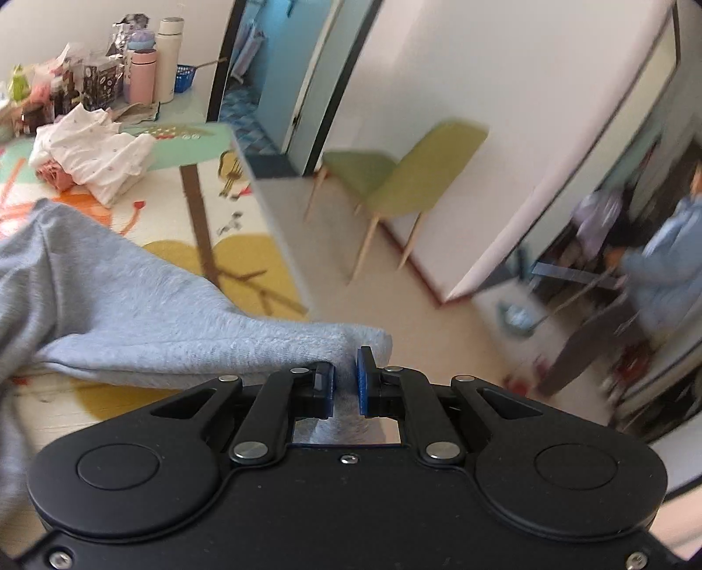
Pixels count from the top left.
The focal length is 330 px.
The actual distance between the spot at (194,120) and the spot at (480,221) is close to 4.1 feet.
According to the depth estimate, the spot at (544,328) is 6.6 feet from the camera.
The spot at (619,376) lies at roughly 6.0 feet from the camera.
